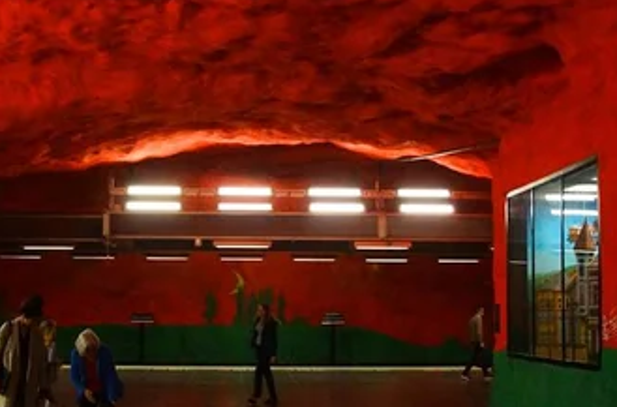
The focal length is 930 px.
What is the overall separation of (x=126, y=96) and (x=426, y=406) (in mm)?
7291

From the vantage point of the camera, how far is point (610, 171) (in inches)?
398

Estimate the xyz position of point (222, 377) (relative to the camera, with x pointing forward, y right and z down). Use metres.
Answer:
(21.89, -2.04, 4.13)

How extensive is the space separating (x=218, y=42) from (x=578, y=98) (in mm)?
4385

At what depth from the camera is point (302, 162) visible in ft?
70.6

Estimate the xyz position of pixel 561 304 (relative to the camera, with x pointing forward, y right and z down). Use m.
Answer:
(12.42, 3.32, 1.33)

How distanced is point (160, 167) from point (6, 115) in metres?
7.36

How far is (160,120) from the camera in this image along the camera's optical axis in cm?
1584

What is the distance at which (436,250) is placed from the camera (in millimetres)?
22878

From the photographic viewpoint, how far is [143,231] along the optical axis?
20.4 meters

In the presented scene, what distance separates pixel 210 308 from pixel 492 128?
1326 cm

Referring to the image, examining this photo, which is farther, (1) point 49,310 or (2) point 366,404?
(1) point 49,310

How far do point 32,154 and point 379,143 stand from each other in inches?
253

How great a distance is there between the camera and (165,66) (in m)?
12.8

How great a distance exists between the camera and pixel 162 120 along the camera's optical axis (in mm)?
15845

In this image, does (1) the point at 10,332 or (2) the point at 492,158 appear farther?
(2) the point at 492,158

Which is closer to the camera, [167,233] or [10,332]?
[10,332]

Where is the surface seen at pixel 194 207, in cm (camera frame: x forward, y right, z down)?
(2067, -256, 8)

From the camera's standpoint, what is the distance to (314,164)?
21640 millimetres

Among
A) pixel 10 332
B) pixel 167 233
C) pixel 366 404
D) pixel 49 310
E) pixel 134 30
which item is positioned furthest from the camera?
pixel 49 310

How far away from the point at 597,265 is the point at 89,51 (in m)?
6.97

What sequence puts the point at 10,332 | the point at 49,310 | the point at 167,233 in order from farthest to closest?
the point at 49,310 → the point at 167,233 → the point at 10,332

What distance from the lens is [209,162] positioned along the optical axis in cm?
2143
